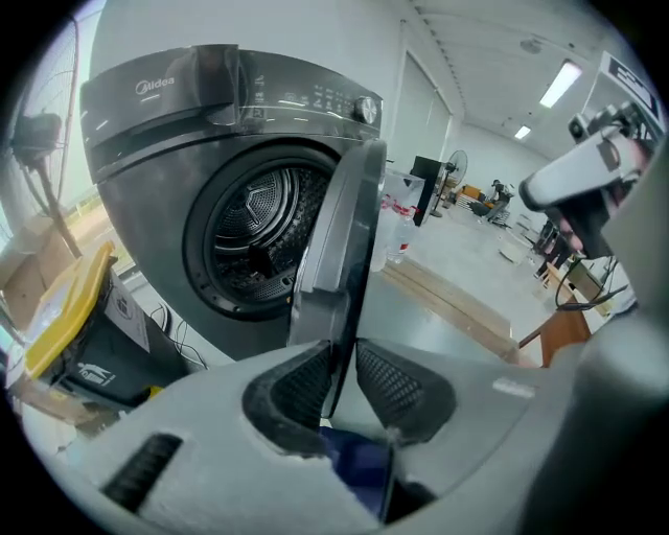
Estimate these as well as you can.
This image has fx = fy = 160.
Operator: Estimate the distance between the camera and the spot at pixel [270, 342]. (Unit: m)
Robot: Approximately 0.482 meters.
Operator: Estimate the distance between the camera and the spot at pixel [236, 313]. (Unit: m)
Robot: Approximately 0.348 meters.
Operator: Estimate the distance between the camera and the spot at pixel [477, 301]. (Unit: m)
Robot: Approximately 1.122 meters.
